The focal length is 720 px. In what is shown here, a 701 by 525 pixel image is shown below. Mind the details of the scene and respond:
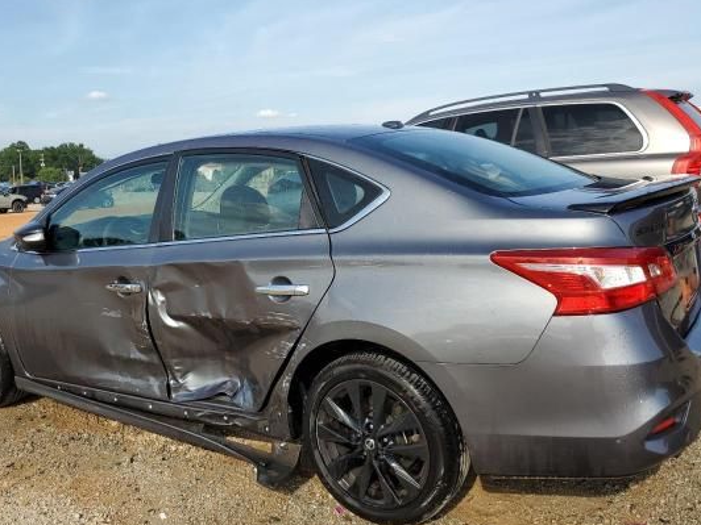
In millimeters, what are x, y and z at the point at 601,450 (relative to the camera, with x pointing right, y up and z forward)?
(832, -625, 2414)

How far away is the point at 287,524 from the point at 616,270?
5.38ft

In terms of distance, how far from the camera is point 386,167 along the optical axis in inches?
114

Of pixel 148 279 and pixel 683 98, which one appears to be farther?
pixel 683 98

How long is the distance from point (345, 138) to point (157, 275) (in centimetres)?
109

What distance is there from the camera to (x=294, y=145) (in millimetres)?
3180

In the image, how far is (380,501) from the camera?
285 cm

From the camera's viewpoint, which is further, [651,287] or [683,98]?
[683,98]

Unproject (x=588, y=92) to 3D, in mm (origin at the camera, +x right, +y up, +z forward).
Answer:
(2237, 1600, 6865)

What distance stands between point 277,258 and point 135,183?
116 cm

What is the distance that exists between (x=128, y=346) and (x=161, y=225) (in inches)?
24.4

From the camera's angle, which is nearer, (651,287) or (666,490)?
(651,287)

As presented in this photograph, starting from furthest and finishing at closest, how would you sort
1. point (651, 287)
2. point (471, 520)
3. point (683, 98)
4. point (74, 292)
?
1. point (683, 98)
2. point (74, 292)
3. point (471, 520)
4. point (651, 287)

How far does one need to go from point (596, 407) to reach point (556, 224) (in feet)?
2.03

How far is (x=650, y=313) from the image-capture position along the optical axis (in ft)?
8.02

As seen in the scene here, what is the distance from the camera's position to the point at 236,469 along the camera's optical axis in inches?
137

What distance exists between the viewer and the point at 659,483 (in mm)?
3058

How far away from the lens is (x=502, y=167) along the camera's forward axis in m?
3.25

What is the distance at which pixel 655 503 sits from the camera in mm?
2915

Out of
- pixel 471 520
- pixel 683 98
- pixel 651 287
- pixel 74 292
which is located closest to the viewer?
pixel 651 287

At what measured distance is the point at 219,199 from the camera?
3365 mm

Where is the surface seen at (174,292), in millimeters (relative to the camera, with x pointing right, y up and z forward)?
(-810, -139, 3301)

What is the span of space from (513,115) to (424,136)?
403 centimetres
